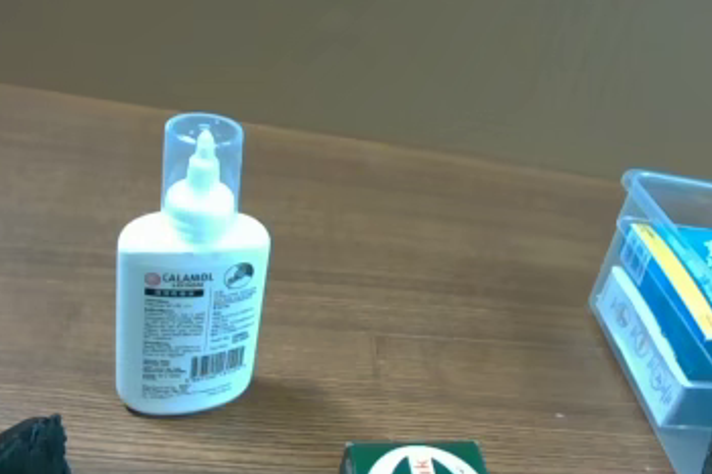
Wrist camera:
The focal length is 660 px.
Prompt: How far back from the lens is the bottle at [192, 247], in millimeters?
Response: Around 262 millimeters.

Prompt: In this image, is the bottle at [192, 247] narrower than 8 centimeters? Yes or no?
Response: Yes.

